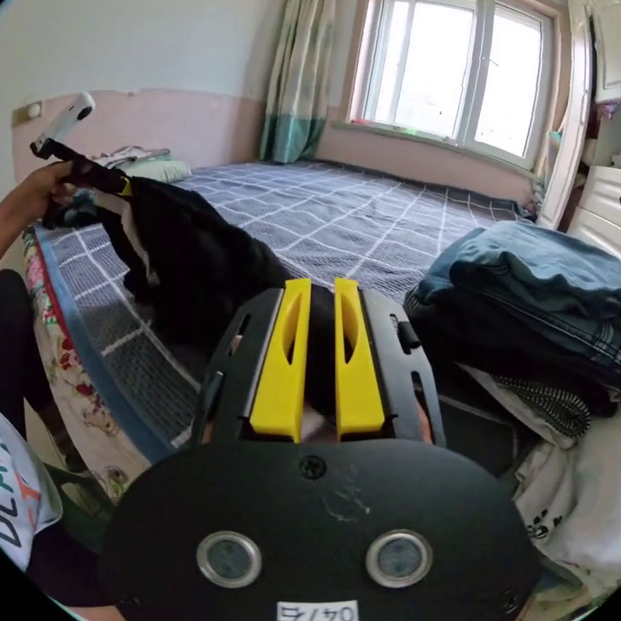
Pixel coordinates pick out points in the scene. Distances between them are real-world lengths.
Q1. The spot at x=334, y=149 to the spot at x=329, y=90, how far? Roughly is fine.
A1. Straight line: 55 cm.

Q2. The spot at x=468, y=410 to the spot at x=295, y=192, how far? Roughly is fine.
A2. Straight line: 106 cm.

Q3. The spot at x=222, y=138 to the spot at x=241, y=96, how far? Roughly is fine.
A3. Straight line: 42 cm.

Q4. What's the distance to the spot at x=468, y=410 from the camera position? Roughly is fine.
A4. Its depth is about 28 cm.

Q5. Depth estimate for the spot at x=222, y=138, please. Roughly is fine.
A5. It's roughly 153 cm from the lens.

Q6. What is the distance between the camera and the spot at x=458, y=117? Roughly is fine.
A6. About 133 cm from the camera.

